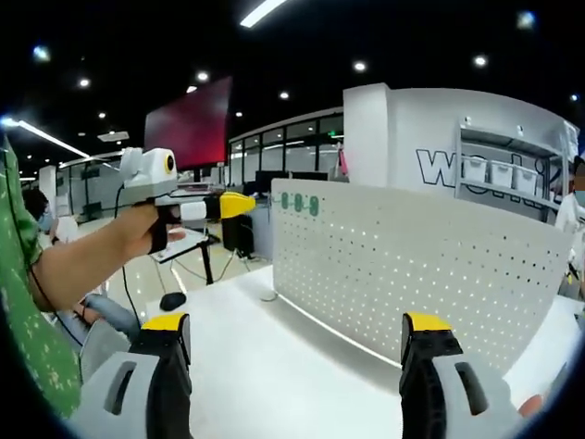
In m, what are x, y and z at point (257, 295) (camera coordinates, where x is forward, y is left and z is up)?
(0.602, 0.115, -0.251)

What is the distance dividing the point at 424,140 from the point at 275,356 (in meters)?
2.785

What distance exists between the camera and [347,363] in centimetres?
33.5

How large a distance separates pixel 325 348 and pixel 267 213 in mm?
2162

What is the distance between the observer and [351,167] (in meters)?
2.667

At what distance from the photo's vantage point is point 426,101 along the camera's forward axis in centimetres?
183.6

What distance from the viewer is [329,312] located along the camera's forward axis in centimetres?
44.4

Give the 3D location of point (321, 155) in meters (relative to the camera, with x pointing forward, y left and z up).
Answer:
(3.920, -0.606, 1.352)

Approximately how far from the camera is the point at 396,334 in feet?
1.004

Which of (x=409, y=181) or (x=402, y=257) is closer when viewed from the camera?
(x=402, y=257)

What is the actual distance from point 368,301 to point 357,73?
3468 mm

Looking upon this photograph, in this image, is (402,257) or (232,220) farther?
(232,220)

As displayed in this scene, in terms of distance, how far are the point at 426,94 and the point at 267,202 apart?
2.793 meters

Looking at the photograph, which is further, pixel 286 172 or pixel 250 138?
pixel 250 138

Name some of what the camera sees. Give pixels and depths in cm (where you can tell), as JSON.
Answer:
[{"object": "pegboard panel", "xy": [404, 273], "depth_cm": 29.4}, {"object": "table", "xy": [265, 366], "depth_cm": 33.3}, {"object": "sleeve", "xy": [24, 239]}]

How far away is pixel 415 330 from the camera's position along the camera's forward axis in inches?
2.82

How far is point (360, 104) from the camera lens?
7.724 feet

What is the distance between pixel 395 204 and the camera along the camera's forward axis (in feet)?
0.967
